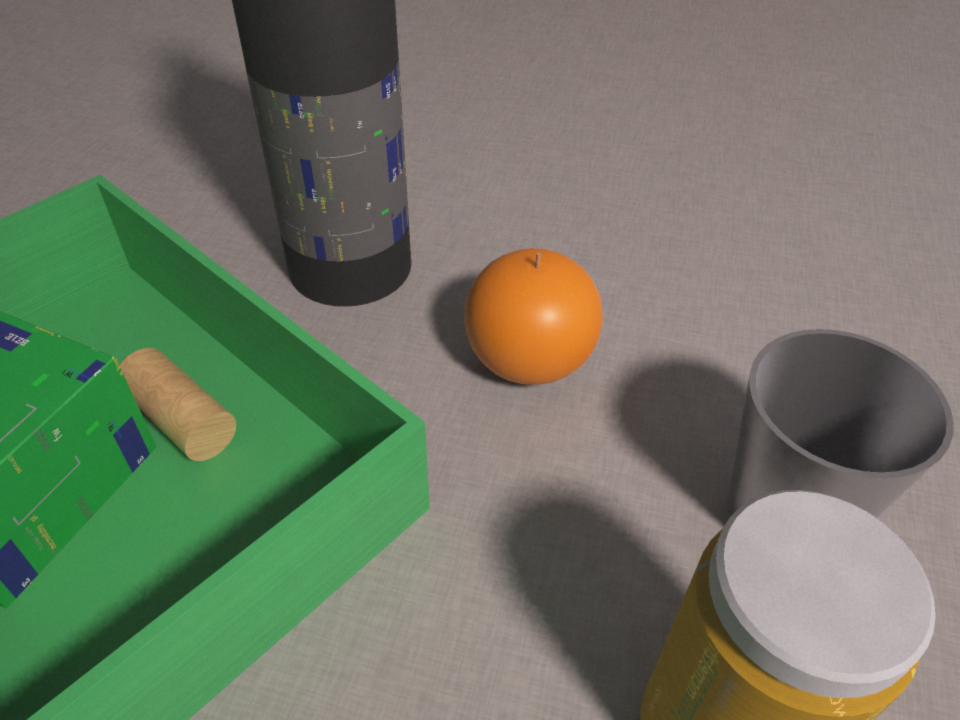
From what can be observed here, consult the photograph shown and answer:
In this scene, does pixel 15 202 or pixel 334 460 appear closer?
pixel 334 460

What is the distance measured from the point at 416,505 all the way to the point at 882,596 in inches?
9.29

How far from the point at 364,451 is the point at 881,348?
0.270 metres

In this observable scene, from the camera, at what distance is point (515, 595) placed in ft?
1.330

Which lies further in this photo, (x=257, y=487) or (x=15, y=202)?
(x=15, y=202)

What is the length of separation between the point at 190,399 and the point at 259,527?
0.082 metres

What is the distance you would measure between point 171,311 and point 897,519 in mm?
462

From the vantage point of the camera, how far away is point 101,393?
406mm

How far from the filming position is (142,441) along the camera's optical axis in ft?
1.469

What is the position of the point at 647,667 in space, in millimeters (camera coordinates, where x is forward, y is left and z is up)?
(381, -79, -146)

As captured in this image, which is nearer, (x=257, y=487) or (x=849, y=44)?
(x=257, y=487)

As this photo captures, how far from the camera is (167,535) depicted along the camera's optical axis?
42.3cm

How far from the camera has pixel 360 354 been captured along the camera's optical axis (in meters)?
0.519

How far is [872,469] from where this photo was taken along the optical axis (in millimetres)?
411

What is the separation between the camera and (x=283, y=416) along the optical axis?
1.571ft

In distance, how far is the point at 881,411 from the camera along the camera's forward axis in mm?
401

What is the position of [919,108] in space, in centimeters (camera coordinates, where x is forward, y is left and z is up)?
(74.4, -40.6, 23.2)

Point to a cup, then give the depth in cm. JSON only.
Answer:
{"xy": [837, 421], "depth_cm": 42.2}

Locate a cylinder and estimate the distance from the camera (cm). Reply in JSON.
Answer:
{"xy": [178, 404], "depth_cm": 44.3}
